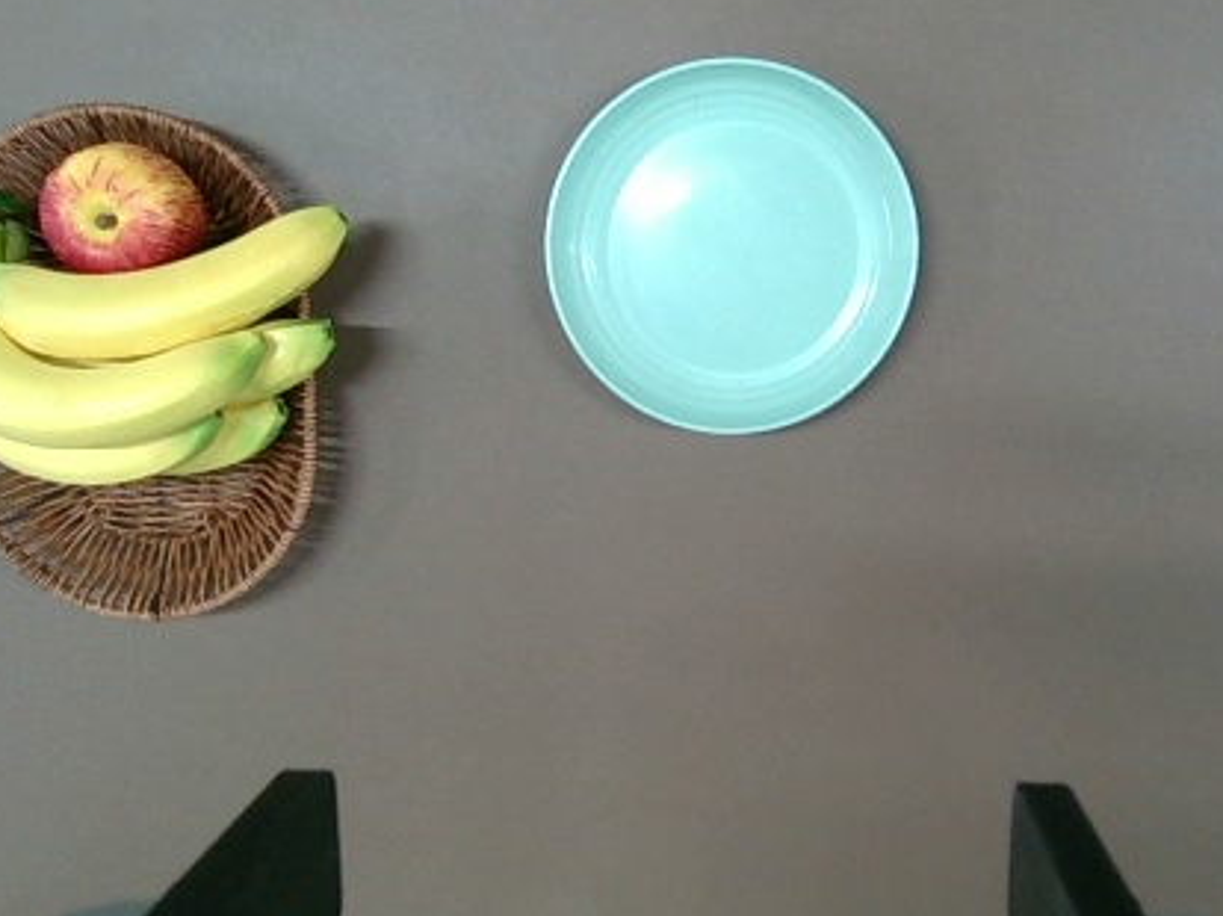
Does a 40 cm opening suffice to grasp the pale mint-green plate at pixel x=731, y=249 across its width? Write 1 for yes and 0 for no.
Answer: 1
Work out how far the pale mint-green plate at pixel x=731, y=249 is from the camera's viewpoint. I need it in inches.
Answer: 24.8 in
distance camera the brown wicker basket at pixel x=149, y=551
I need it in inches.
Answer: 25.7 in
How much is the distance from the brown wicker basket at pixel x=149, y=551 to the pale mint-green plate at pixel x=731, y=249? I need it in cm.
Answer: 37.5 cm
